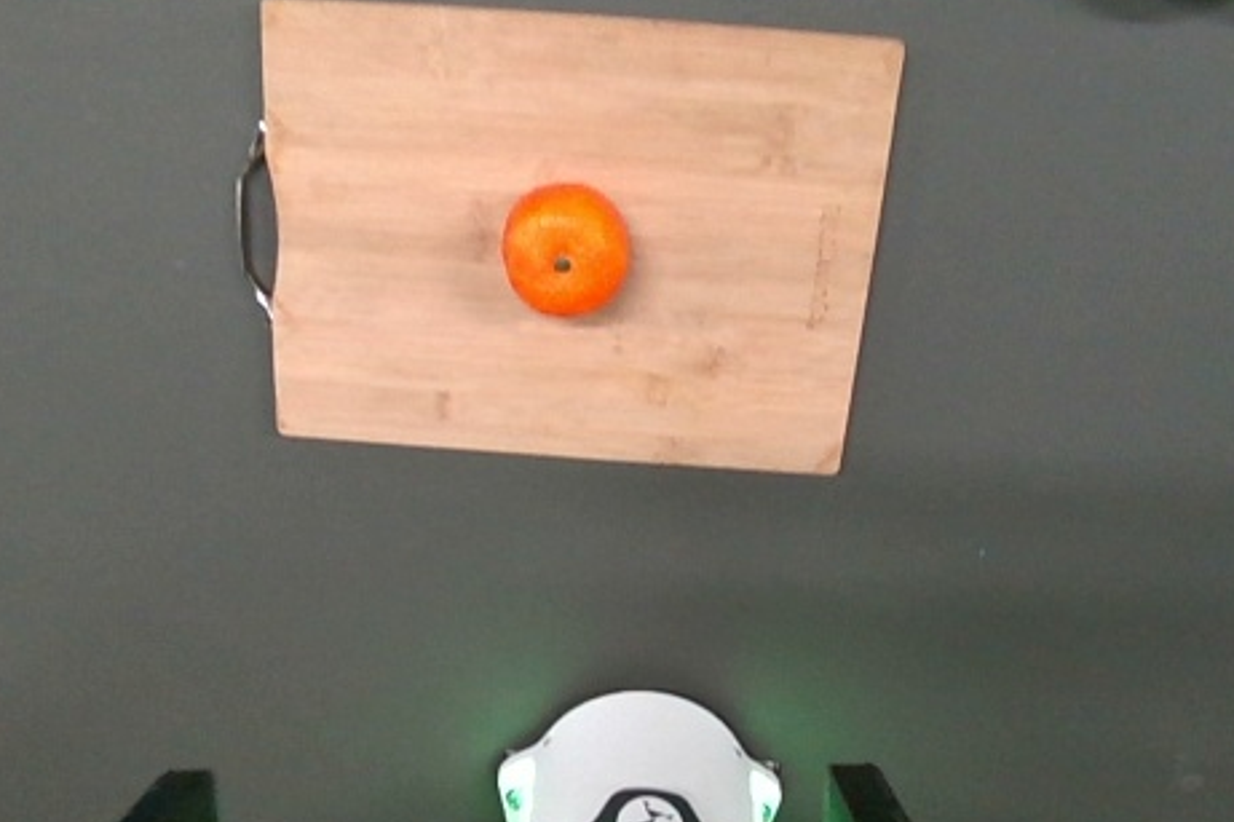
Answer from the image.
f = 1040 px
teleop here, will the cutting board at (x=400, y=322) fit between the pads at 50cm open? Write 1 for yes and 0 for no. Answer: 1
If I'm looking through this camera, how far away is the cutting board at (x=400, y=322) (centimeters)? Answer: Approximately 58.2cm.
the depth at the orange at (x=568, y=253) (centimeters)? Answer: 51.1cm or so.
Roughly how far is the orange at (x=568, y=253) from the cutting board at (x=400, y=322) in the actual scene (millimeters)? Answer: They're about 122mm apart.
